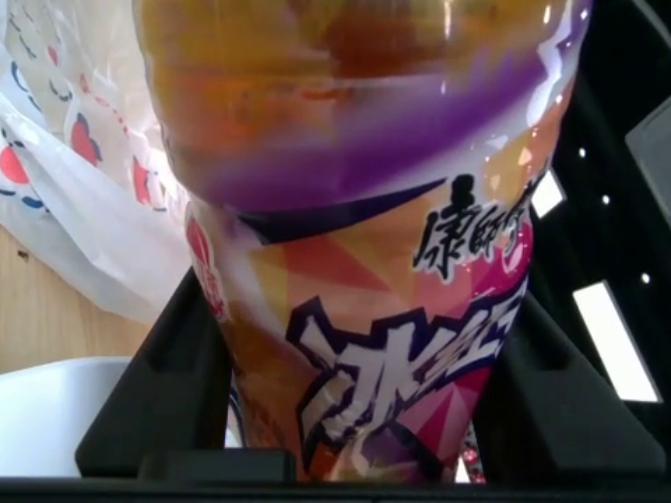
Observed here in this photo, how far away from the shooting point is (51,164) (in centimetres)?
15.7

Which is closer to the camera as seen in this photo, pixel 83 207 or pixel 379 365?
pixel 379 365

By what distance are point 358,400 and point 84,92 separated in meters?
0.300

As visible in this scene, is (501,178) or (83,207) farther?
(83,207)

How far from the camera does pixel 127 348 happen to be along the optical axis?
0.812 ft

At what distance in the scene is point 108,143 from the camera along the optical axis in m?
0.296

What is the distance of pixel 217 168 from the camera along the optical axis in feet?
0.209

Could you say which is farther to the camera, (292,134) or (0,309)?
(0,309)

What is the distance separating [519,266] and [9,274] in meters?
0.174

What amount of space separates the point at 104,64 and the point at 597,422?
0.383 m

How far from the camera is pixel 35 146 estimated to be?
152 millimetres

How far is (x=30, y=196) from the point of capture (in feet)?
0.523

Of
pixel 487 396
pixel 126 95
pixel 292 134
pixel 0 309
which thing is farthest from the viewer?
pixel 126 95

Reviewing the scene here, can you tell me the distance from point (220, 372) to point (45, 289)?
13.8 cm

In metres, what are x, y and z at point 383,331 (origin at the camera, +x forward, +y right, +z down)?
(0.071, 0.007, 0.012)

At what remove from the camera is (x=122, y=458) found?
63mm

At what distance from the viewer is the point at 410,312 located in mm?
70

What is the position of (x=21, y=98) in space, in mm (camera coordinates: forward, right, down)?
(161, -117, -57)

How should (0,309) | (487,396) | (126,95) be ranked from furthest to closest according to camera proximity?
1. (126,95)
2. (0,309)
3. (487,396)

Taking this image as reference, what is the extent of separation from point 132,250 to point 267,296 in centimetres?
13.7

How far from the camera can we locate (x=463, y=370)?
3.18 inches

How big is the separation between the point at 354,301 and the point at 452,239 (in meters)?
0.017

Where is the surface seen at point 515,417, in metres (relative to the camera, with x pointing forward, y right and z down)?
(0.079, 0.030, 0.028)
